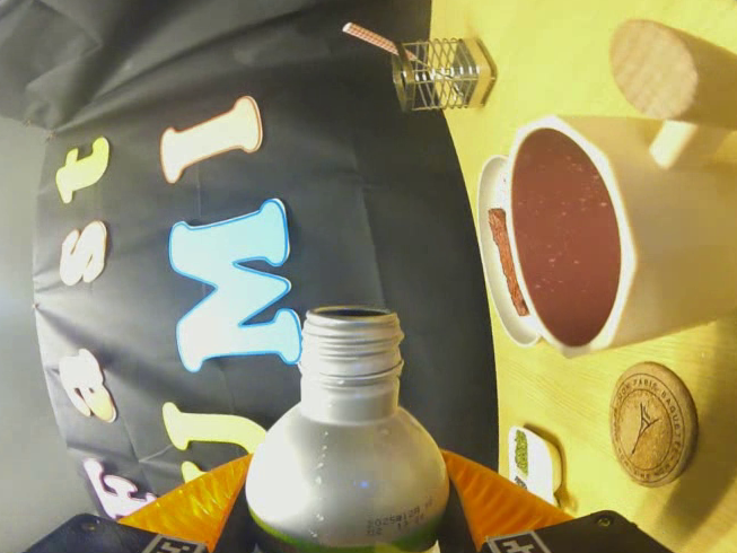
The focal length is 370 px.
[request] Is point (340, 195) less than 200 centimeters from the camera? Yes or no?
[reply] yes
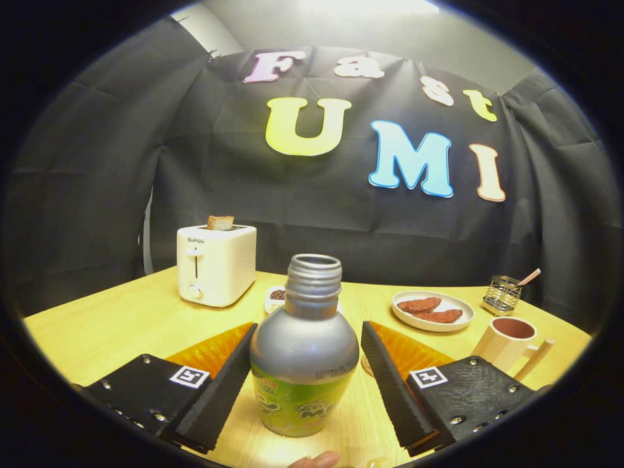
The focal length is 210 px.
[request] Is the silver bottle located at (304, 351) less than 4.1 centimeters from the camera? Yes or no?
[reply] no
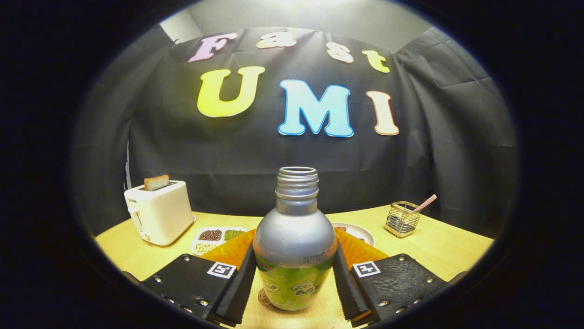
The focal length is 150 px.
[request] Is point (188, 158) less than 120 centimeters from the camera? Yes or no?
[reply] yes
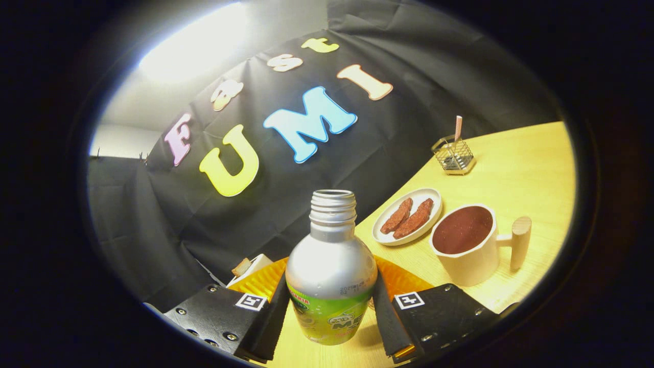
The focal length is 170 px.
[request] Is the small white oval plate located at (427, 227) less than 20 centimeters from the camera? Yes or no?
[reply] no
